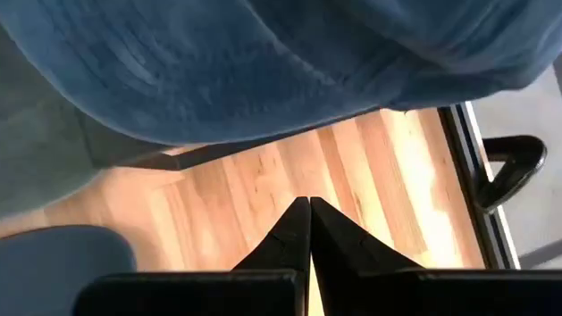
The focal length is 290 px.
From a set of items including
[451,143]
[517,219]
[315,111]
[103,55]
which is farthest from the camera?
[517,219]

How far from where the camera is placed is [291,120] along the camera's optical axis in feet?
0.460

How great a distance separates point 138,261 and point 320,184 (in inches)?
7.60

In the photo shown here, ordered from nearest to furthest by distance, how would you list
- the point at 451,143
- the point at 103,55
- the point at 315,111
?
the point at 103,55 → the point at 315,111 → the point at 451,143

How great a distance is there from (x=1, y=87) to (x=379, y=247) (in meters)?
0.277

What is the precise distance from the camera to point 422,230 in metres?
0.315

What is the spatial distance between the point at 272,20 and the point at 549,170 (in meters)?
1.743

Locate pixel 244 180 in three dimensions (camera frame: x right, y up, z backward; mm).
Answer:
(-36, -23, -290)

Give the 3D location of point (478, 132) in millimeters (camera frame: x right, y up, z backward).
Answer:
(218, 28, -313)

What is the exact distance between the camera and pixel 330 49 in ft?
0.378

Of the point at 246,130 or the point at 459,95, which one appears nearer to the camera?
the point at 459,95

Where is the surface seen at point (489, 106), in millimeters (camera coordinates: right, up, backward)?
(936, 231, -1276)

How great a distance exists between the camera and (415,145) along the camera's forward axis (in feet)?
1.039

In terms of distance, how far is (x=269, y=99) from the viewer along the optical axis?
130 mm

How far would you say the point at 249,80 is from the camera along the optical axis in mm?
123

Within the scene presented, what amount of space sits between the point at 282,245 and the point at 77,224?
0.277 metres

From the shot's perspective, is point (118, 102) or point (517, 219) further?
point (517, 219)

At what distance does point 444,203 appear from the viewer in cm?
31.9

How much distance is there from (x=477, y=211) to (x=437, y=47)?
0.951 feet

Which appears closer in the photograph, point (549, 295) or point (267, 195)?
point (549, 295)

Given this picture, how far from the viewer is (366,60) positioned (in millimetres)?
116

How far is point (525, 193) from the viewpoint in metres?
1.298

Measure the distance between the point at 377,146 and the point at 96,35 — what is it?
10.63 inches
